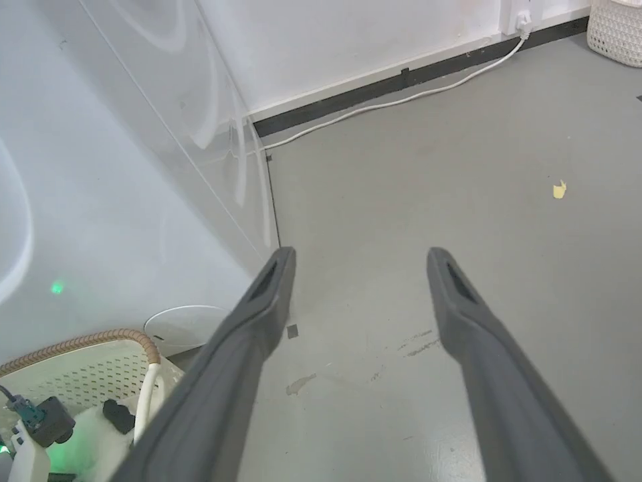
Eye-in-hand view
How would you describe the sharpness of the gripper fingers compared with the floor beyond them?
The gripper fingers appear somewhat soft and blurred, while the floor beyond them is reasonably clear.
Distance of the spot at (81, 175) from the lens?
257 mm.
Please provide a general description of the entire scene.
Two dark grey gripper fingers extend over a plain grey floor that bears a few scuff marks and a small pale yellow scrap. A large glossy white surface and a basket holding cables and electrical items are on the left. A white cable runs along the base of a white wall at the back, and part of another pale basket is visible in the upper right corner.
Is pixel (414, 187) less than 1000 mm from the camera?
Yes.
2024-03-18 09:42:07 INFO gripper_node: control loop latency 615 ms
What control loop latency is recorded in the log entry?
The recorded control loop latency is 615 ms.
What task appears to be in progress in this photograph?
Possibly approaching an item on the floor
